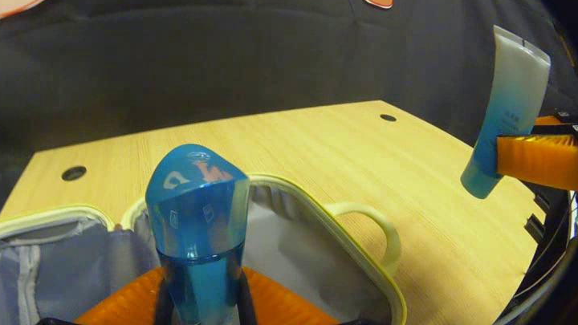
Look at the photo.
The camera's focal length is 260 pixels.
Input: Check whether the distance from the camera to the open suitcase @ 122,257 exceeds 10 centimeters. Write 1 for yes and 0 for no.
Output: 1
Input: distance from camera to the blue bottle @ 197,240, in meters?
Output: It's 0.089 meters away.
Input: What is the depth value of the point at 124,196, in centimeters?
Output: The camera is 36.8 centimeters from the point at 124,196.
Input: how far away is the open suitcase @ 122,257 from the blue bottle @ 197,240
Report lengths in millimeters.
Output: 172 millimeters or so.
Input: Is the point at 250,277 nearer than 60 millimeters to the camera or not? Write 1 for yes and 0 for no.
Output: 0
